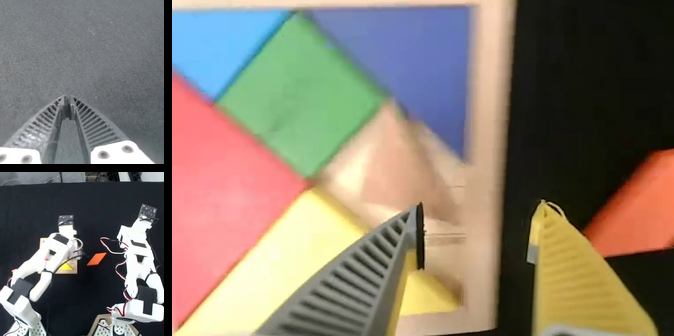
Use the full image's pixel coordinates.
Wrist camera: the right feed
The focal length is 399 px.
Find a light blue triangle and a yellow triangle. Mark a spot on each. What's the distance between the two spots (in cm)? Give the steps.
Light blue triangle: at (214, 39), depth ≈ 11.8 cm
Yellow triangle: at (302, 254), depth ≈ 13.8 cm
Offset in the image plane ≈ 7.1 cm
Depth offset = 13.8 - 11.8 = 2.0 cm
Total distance = √(offset in the image plane² + depth offset²) = √(7.1² + 2.0²) = 7.4 cm
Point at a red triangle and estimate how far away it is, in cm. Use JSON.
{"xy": [224, 198], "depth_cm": 13.1}
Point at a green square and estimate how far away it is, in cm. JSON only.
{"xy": [302, 95], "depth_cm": 12.4}
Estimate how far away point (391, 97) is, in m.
0.127
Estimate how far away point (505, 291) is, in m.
0.151
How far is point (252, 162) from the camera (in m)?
0.129
